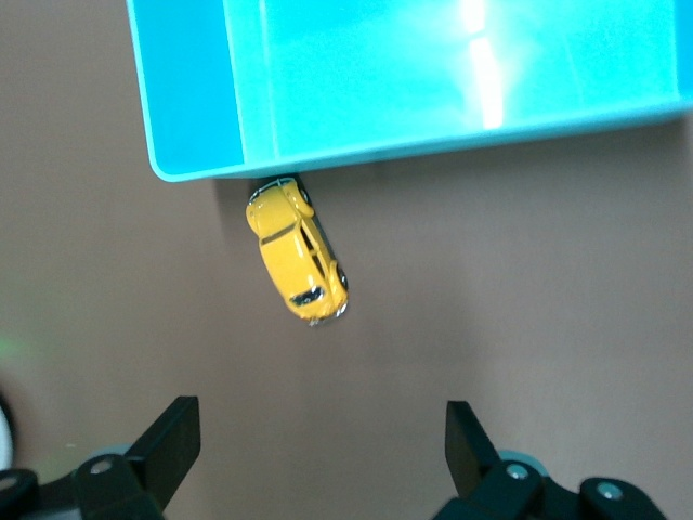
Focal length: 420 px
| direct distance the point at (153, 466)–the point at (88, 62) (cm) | 37.1 |
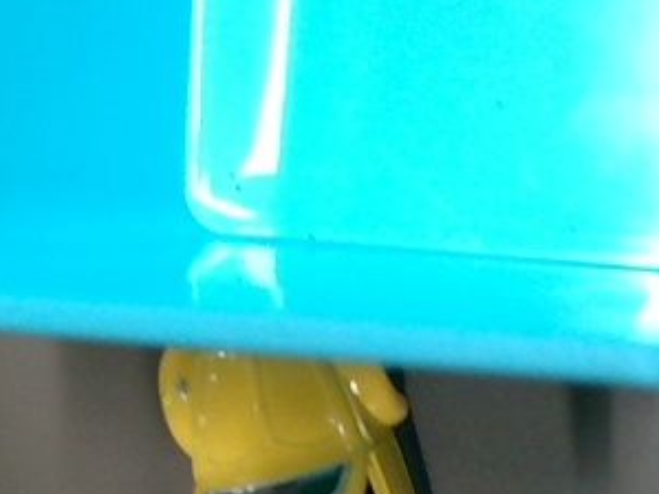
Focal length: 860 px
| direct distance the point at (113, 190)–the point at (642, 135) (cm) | 10.6 |
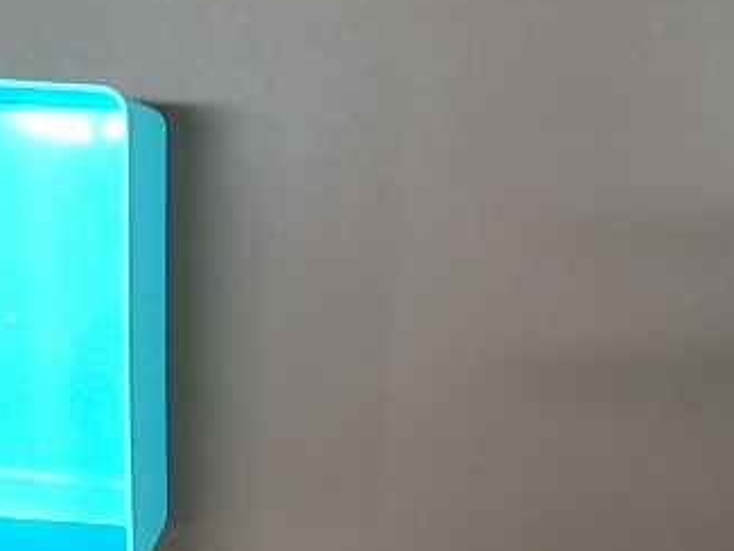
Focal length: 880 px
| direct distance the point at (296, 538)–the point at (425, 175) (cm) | 28.1 |
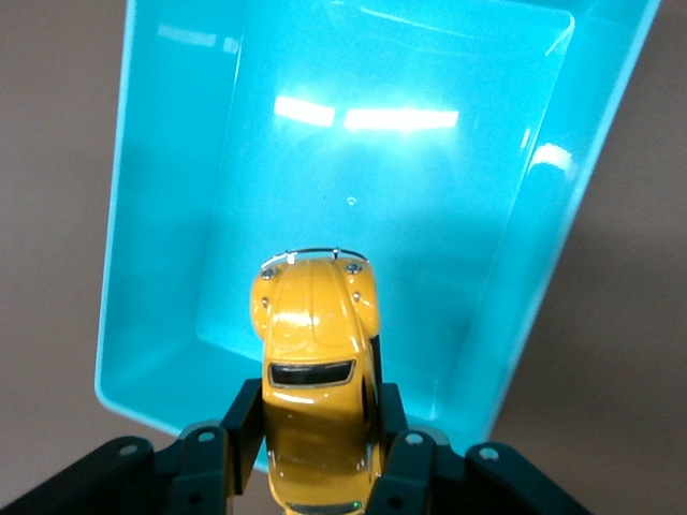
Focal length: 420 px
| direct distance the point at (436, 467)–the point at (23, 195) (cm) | 43.9 |
